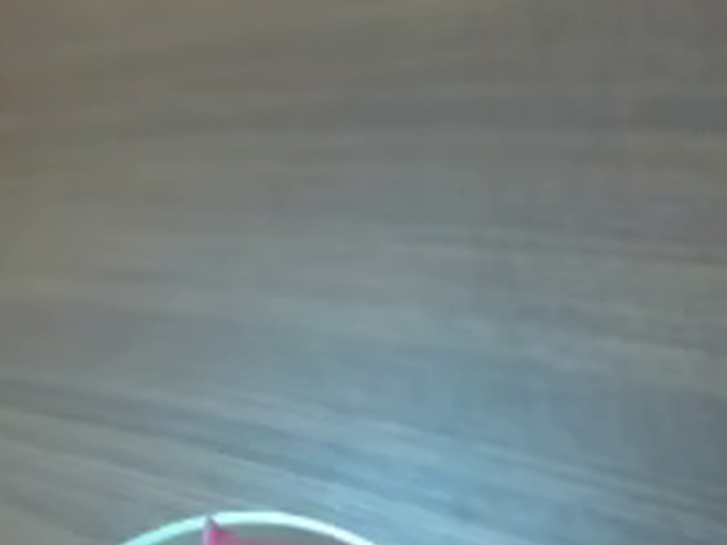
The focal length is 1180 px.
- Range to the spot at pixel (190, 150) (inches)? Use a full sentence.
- Looking through the camera, the spot at pixel (190, 150) is about 20.4 inches away.
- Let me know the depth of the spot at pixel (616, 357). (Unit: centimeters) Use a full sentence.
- Along the camera's viewing axis, the spot at pixel (616, 357) is 34.9 centimeters out.
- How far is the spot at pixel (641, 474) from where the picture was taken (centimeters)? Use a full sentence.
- The spot at pixel (641, 474) has a depth from the camera of 32.6 centimeters.
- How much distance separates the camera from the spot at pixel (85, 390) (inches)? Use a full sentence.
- Seen from the camera, the spot at pixel (85, 390) lies at a depth of 18.7 inches.
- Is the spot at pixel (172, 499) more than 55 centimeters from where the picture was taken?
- no
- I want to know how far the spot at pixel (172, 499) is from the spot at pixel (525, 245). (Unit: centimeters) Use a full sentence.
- As the crow flies, the spot at pixel (172, 499) to the spot at pixel (525, 245) is 15.2 centimeters.
